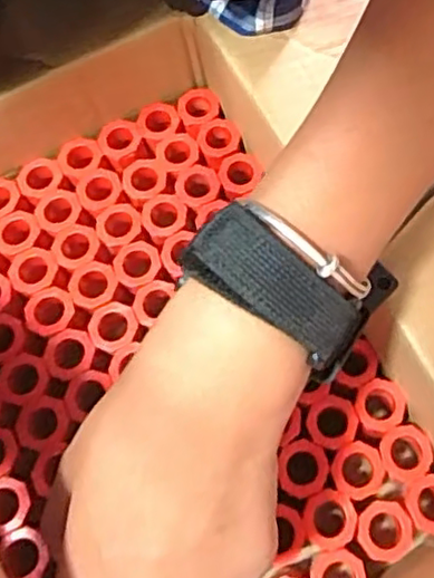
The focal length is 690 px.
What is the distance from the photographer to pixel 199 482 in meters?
0.24

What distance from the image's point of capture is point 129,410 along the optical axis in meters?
0.24

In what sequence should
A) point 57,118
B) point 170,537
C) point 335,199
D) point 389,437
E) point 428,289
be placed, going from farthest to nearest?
point 57,118 > point 389,437 > point 428,289 > point 170,537 > point 335,199

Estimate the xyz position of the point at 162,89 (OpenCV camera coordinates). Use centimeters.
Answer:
(-3.2, -11.5, 39.4)

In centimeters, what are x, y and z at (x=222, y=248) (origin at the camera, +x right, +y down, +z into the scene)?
(0.2, -1.4, 22.4)

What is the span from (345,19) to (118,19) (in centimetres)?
12.1

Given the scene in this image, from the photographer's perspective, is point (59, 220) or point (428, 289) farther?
point (59, 220)

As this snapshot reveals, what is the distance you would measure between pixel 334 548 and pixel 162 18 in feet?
0.88

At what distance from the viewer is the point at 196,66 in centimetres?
39.0

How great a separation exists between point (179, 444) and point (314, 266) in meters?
0.07

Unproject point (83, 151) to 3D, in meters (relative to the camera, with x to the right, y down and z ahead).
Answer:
(-0.076, -0.080, 0.402)

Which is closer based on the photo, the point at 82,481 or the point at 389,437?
the point at 82,481

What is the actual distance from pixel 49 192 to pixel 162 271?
7.9 cm

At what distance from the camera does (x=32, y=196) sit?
0.40m

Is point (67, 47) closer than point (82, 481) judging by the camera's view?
No

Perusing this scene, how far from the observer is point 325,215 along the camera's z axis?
226 millimetres

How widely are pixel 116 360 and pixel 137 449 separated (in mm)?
126

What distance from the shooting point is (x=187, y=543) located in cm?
25.0

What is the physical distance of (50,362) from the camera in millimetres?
368

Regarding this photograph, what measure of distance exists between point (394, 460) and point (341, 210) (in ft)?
0.52

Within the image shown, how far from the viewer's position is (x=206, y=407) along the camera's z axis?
234 mm

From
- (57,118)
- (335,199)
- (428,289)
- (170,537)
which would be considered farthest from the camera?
(57,118)

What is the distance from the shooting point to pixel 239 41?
0.34m
